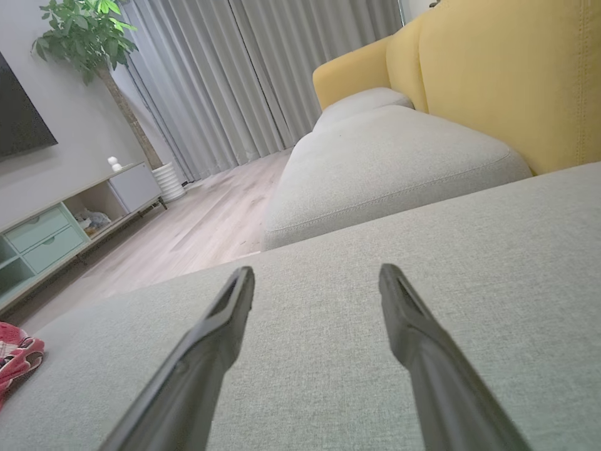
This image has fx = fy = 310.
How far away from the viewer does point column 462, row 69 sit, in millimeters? 880
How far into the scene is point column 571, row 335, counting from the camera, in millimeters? 177
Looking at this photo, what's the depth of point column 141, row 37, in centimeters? 352.4
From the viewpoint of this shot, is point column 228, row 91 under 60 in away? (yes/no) no
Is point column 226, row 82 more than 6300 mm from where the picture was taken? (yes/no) no
